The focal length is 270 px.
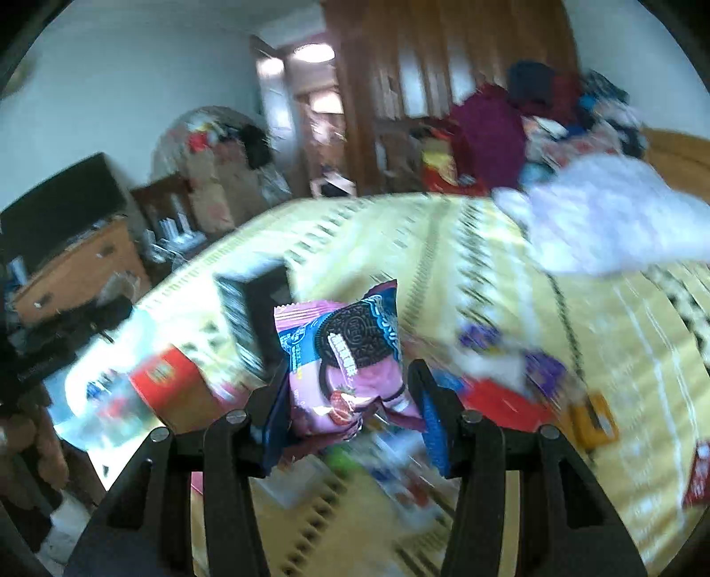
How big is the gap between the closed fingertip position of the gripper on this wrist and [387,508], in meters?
0.229

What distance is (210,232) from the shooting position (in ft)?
5.418

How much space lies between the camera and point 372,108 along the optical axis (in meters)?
1.701

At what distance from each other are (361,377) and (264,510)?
0.944 feet

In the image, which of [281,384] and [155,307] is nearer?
[281,384]

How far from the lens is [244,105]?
1.980 metres

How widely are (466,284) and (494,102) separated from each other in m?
1.368

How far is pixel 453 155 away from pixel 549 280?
1137mm

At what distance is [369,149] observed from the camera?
6.221 feet

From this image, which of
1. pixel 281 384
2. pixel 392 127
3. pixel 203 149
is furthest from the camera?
pixel 392 127

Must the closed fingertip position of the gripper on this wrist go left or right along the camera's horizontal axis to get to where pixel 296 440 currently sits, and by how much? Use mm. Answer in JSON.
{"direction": "left", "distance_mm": 23}

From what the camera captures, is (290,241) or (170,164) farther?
(170,164)

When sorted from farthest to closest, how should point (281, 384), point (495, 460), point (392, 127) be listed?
point (392, 127) → point (281, 384) → point (495, 460)

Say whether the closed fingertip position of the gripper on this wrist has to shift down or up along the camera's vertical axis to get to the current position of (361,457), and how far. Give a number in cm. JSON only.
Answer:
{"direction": "down", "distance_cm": 15.4}

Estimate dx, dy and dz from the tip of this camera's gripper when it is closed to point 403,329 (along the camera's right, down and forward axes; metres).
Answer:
(0.089, 0.027, 0.358)

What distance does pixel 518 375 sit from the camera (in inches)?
11.22

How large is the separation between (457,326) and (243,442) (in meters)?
0.464

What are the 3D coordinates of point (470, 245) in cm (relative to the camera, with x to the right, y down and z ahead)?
(33.7, -14.4, 73.2)

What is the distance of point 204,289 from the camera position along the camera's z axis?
2.316ft

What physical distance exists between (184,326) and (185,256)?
1.016 m

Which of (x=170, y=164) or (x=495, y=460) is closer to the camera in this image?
(x=495, y=460)

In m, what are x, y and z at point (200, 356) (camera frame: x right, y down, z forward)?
(-0.311, 0.124, 0.479)

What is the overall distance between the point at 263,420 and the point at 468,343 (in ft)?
1.378

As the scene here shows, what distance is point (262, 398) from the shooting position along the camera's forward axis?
0.279 ft

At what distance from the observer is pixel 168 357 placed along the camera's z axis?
9.97 inches

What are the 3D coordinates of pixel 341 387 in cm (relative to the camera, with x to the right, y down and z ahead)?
(-0.5, 3.3, 9.4)

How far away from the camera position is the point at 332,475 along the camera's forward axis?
0.912 feet
